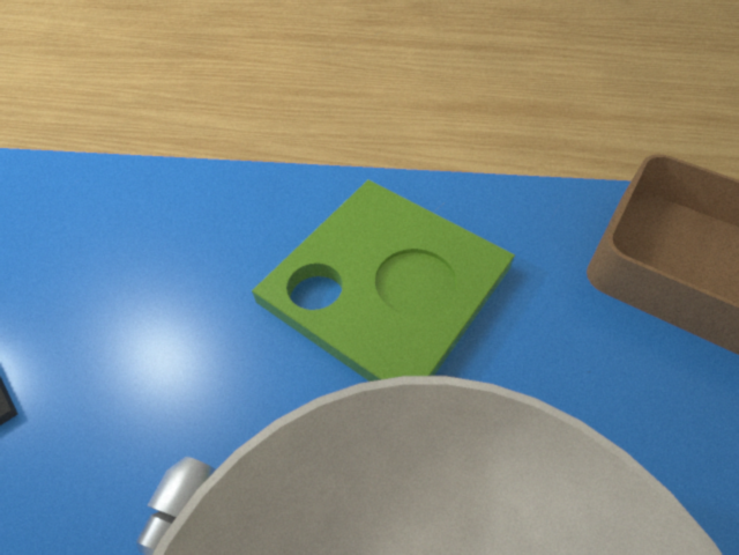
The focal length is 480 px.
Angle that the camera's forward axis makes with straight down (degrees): 35 deg
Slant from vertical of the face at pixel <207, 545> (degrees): 30 deg
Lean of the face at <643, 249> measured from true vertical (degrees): 90 deg
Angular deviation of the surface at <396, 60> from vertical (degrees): 90 deg
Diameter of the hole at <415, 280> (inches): 1.6 inches
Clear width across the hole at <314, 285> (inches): 1.1 inches
